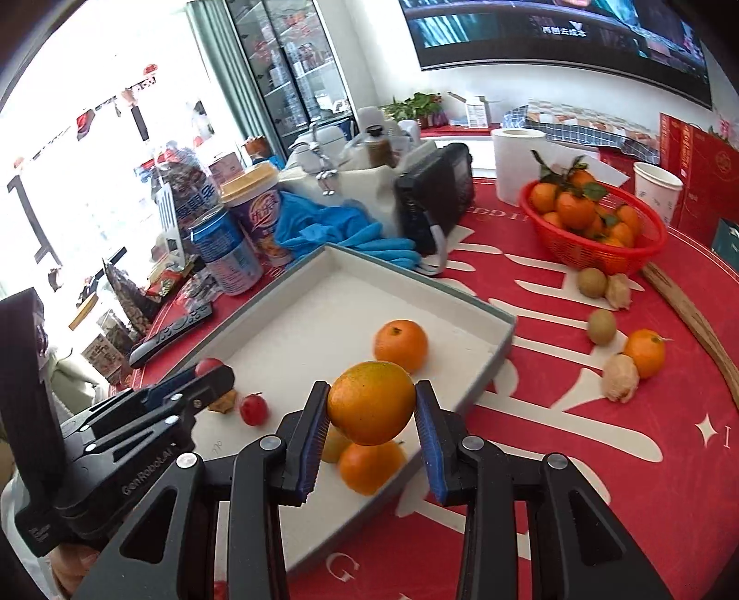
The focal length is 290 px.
- In this gripper camera view, is the orange at pixel (373, 396) too wide to fit between fingers that open to 0.02 meters? True or false?
= True
- Which direction, right or left, gets the orange at pixel (373, 396) over to the red fruit at pixel (255, 413)?
= left
- The orange at pixel (373, 396) doesn't move, so does the red fruit at pixel (255, 413) have to travel farther from the camera or closer to the camera to get to it?
= closer
